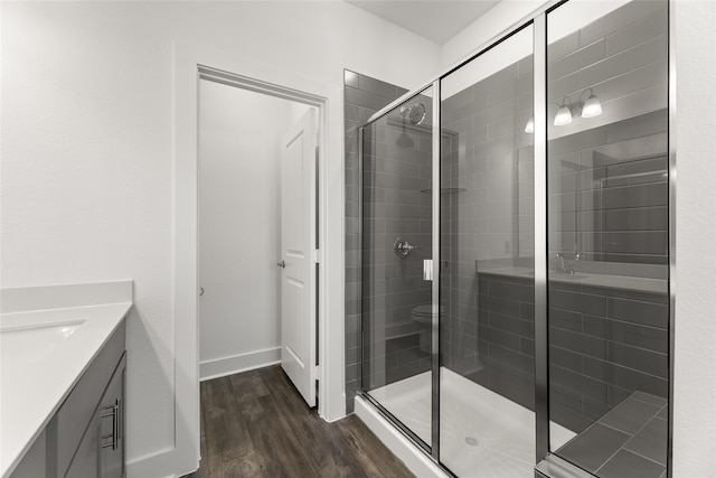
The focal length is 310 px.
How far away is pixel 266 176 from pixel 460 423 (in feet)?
7.86

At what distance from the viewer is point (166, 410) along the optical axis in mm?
1527

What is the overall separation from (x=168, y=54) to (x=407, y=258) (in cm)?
165

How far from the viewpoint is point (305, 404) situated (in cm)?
218

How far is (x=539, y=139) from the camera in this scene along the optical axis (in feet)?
3.64

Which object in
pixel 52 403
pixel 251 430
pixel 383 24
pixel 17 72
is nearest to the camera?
pixel 52 403

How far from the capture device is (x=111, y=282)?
140 centimetres

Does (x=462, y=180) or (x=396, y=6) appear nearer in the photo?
(x=462, y=180)

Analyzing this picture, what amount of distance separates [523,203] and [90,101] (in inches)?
77.0

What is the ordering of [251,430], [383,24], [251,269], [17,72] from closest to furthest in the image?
1. [17,72]
2. [251,430]
3. [383,24]
4. [251,269]

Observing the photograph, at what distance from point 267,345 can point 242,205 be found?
130cm

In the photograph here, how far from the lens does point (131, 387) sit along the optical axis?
4.78 ft

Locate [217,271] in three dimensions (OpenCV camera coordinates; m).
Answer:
(-1.20, 0.28, 2.63)

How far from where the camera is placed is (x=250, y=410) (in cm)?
210

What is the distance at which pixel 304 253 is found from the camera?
87.0 inches

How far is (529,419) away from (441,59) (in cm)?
266

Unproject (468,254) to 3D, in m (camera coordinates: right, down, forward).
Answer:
(0.57, 0.08, 1.60)

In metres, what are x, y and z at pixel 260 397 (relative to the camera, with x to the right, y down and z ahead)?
(-0.72, 1.17, 2.26)

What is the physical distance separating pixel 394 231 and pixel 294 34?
1351 mm

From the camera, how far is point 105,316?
1218 millimetres

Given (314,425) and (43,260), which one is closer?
(43,260)

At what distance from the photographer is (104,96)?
55.1 inches

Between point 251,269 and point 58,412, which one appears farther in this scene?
point 251,269
